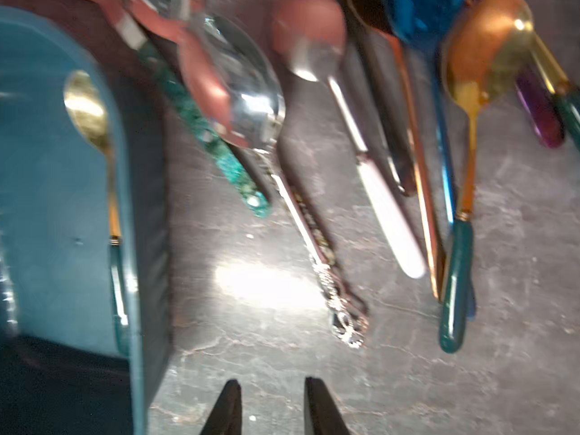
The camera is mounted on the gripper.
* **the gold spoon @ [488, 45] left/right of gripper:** Right.
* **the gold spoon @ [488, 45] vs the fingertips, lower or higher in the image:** Higher.
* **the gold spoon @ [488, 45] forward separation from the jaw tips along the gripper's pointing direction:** 10.5 cm.
